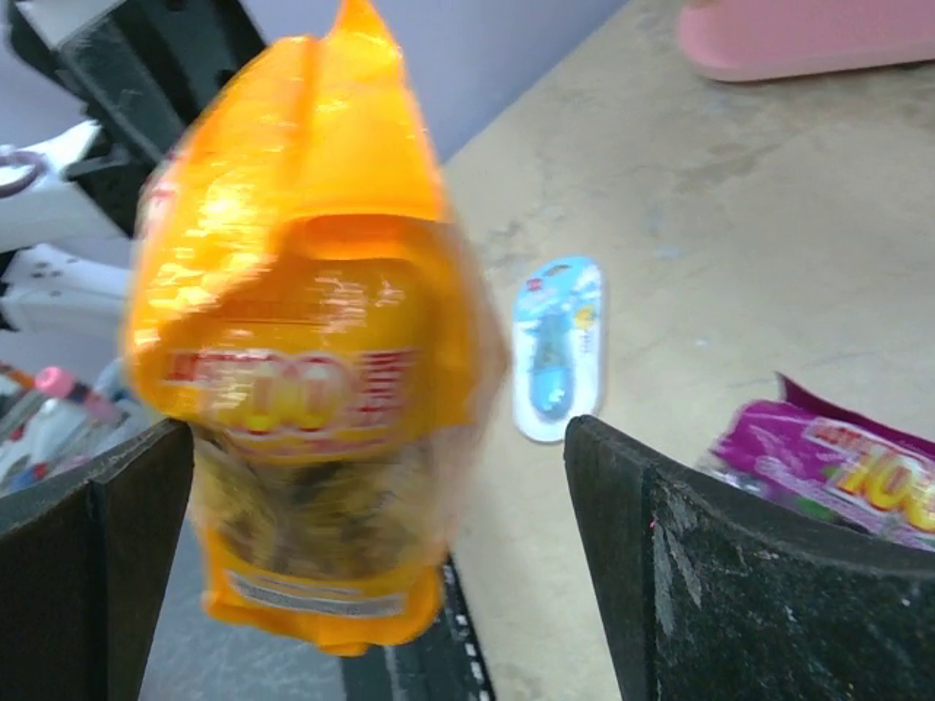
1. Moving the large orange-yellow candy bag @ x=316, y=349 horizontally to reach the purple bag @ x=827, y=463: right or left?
right
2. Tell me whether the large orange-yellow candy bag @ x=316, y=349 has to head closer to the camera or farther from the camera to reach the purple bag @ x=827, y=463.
farther
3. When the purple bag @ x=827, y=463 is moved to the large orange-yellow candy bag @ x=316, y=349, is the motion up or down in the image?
up
